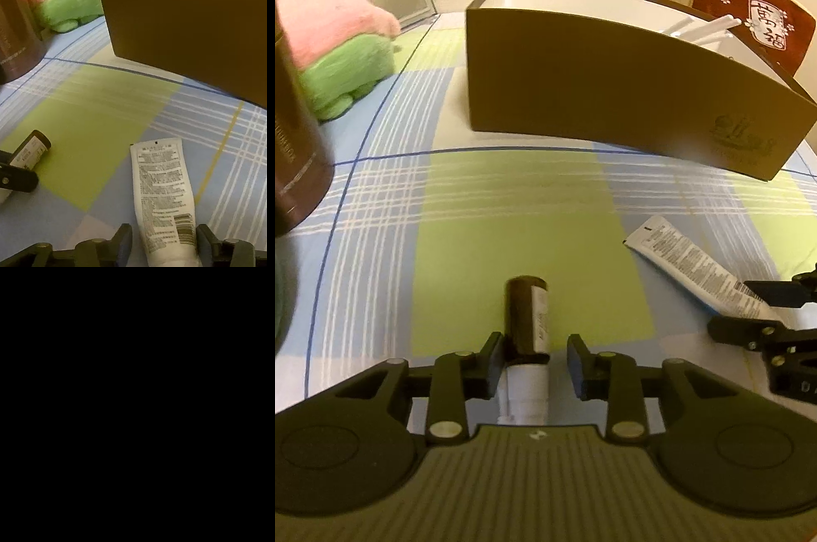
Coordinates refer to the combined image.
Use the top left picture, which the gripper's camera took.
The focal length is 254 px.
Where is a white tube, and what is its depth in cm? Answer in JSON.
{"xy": [165, 192], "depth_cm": 16.2}
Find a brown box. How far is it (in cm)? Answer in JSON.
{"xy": [249, 37], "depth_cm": 18.5}
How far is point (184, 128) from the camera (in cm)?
23.2
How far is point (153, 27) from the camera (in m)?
0.240
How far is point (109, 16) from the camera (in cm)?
26.3
